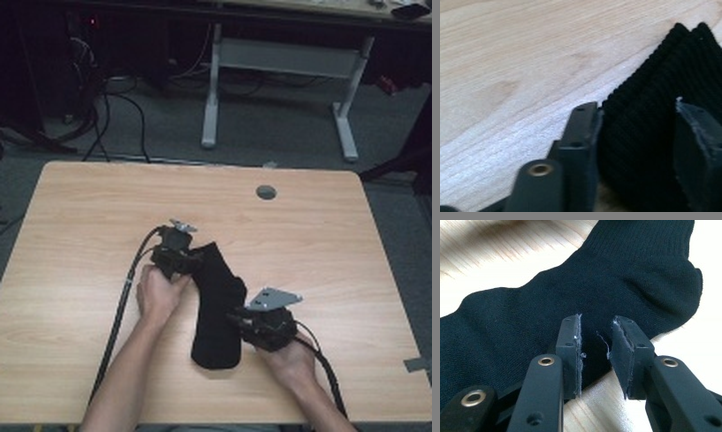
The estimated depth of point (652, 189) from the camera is 8.7 centimeters.
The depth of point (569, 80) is 12.4 centimeters.
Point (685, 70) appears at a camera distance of 10.3 centimeters.
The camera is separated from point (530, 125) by 11.6 centimeters.
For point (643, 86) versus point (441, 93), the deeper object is point (441, 93).
